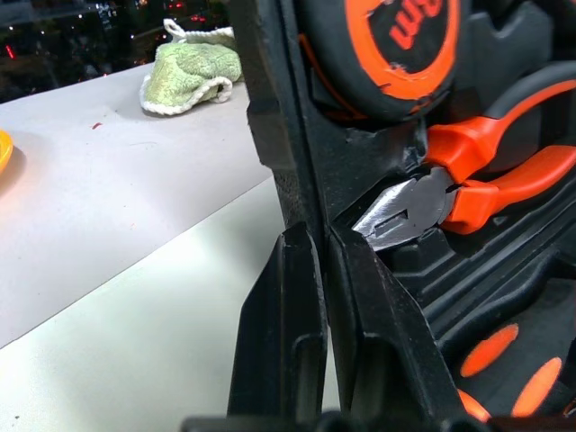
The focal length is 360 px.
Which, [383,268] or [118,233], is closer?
[383,268]

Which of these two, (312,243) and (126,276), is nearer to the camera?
(312,243)

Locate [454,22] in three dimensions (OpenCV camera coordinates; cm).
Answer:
(4.7, -5.5, 9.9)

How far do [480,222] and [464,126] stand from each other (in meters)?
0.036

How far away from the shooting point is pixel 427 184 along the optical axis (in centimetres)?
11.8

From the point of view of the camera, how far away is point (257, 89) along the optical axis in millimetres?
84

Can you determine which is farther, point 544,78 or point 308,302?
point 544,78

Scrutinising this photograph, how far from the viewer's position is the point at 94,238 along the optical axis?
207 mm

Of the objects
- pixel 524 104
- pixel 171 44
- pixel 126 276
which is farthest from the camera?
pixel 171 44

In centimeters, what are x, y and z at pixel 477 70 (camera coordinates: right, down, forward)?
(6.2, -4.8, 11.6)

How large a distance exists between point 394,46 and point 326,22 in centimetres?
2.1

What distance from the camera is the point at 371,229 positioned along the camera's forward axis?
0.359ft

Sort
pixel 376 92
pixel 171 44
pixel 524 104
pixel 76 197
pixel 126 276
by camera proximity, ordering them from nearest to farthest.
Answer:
pixel 376 92 < pixel 524 104 < pixel 126 276 < pixel 76 197 < pixel 171 44

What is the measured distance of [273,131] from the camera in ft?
0.284

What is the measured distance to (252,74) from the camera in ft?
0.273

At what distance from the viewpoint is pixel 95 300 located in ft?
0.539

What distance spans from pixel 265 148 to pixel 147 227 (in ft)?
0.464

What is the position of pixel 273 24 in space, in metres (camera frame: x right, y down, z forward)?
(-0.003, -0.041, 0.075)

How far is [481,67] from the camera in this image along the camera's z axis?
0.116m

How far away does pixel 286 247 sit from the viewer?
0.081 meters

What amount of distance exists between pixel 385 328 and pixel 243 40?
0.068 metres

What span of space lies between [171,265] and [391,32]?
143 mm
